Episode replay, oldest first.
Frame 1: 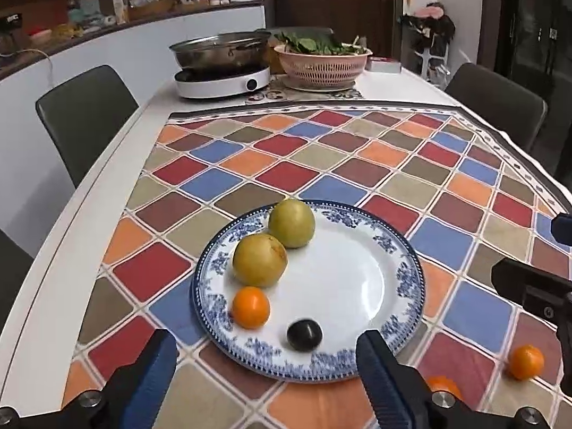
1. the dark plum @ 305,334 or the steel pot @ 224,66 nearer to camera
The dark plum
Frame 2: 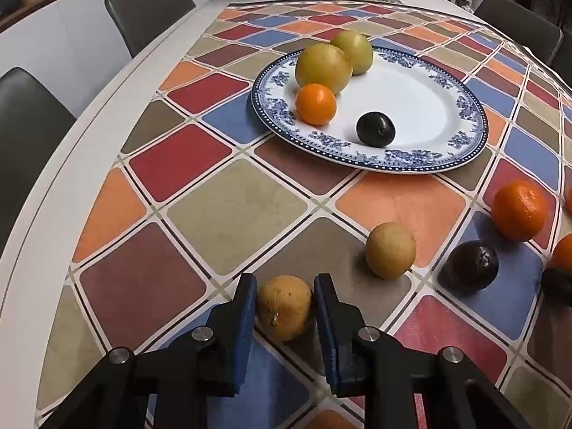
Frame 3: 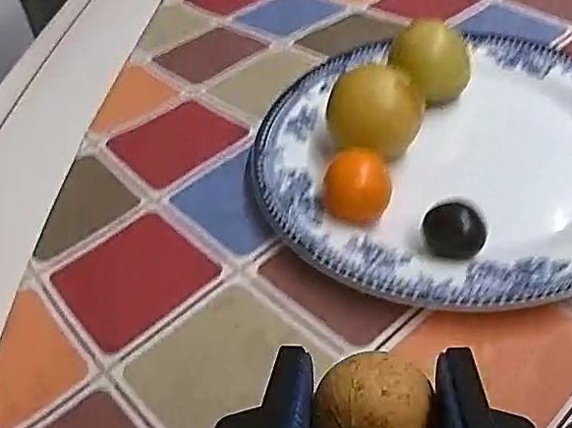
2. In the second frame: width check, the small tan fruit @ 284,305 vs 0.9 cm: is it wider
Yes
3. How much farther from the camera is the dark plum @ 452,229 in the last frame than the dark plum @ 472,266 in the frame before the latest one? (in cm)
13.5 cm
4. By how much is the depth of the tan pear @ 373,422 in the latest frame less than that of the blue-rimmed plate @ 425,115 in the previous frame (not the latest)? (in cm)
10.7 cm
